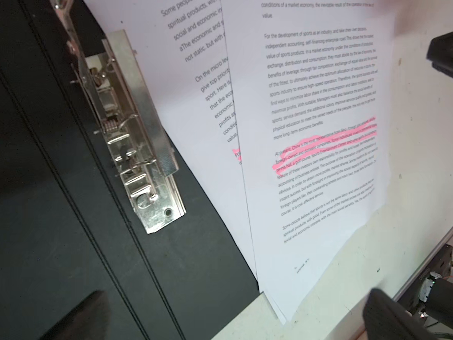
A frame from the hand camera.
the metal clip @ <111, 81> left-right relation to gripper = Left.
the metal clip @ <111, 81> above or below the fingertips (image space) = Above.
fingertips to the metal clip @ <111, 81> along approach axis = 3.0 inches.
